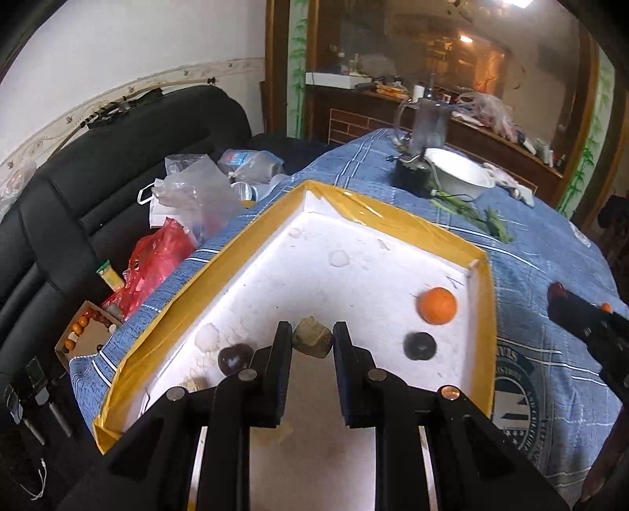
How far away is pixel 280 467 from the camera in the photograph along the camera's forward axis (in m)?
0.116

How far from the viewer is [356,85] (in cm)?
76.9

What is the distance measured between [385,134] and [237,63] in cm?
106.9

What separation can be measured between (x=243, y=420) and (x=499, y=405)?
0.744 feet

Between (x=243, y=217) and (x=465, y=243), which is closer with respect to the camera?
(x=465, y=243)

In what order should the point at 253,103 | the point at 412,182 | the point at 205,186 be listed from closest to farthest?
the point at 412,182, the point at 205,186, the point at 253,103

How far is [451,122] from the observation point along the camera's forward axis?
2.202 ft

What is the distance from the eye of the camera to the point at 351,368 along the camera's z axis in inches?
3.23

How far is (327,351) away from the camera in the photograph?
0.368 ft

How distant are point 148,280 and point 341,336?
0.497 m

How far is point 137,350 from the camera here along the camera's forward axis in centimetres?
11.8

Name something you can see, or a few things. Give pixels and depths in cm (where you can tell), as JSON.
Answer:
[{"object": "black sofa", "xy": [98, 188]}, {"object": "tray", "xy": [393, 224], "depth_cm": 26.1}]

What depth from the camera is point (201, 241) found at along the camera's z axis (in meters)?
0.544

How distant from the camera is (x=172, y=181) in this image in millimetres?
455

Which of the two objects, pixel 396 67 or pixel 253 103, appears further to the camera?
pixel 253 103

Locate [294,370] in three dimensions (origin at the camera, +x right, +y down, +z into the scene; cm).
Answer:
(-1.3, 7.7, 16.6)

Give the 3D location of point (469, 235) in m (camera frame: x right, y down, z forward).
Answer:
(0.214, -0.041, 0.279)

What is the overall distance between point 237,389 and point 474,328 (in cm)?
21.6
